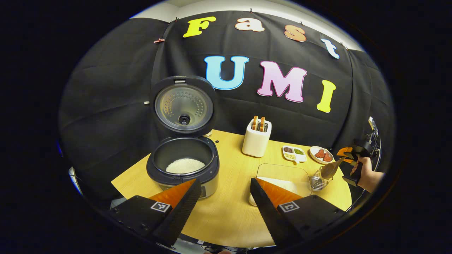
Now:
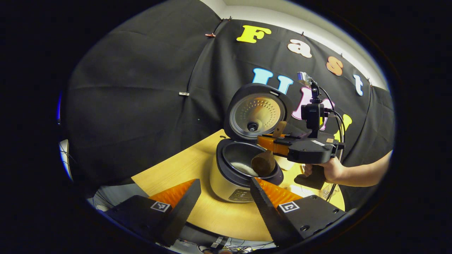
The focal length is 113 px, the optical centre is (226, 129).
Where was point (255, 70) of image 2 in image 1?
[205, 59]
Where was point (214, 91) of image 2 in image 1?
hidden
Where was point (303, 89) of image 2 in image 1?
[263, 63]
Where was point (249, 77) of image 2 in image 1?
[203, 68]
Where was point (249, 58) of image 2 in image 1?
[198, 50]
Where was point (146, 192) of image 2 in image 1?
[119, 191]
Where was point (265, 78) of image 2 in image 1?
[218, 64]
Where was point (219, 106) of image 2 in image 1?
hidden
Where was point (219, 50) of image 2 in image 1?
[170, 52]
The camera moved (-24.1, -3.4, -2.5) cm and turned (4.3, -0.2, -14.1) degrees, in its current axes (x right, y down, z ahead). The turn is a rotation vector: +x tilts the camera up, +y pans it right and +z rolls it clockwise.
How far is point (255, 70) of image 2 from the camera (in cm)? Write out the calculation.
In image 1: (205, 59)
Lens distortion: too large to triangulate
Estimated depth ≈ 78.7 cm
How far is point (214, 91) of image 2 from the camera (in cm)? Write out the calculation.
In image 1: hidden, so can't triangulate
Estimated depth ≈ 89.0 cm
